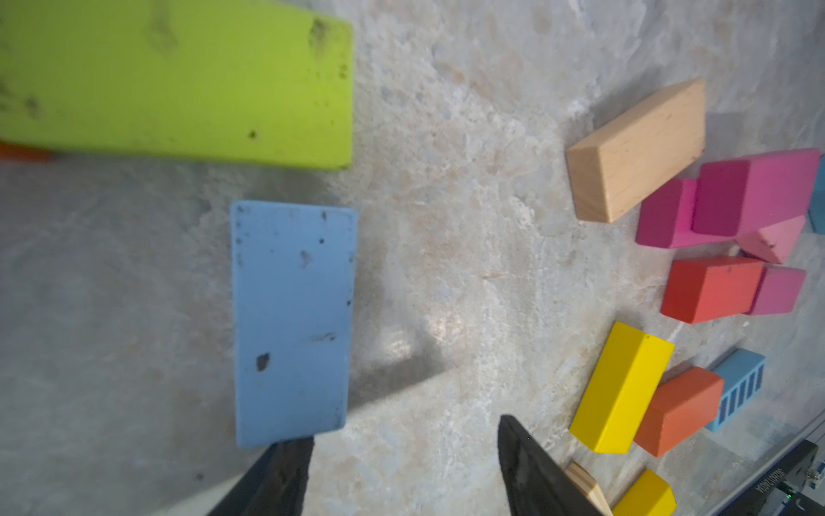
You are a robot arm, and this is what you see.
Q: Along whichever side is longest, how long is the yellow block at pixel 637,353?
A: At its longest, the yellow block at pixel 637,353 measures roughly 59 mm.
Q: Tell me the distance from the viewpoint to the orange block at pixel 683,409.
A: From where the picture was taken, the orange block at pixel 683,409 is about 168 mm away.
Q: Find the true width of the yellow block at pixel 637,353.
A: The yellow block at pixel 637,353 has a width of 33 mm.
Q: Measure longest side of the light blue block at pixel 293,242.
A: Measured end to end, the light blue block at pixel 293,242 is approximately 59 mm.
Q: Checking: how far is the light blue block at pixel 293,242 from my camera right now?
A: The depth at the light blue block at pixel 293,242 is 69 mm.
